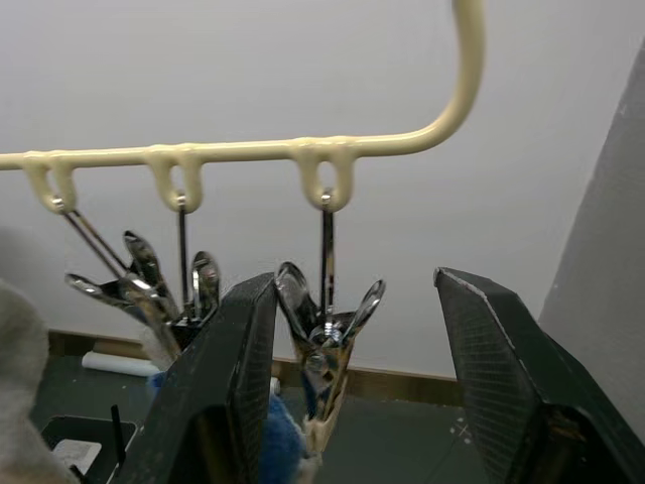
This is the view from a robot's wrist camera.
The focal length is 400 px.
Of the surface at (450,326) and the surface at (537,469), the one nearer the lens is the surface at (537,469).
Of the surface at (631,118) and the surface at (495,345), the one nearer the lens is the surface at (495,345).
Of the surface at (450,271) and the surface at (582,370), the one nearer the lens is the surface at (582,370).
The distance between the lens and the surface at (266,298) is 91 mm.
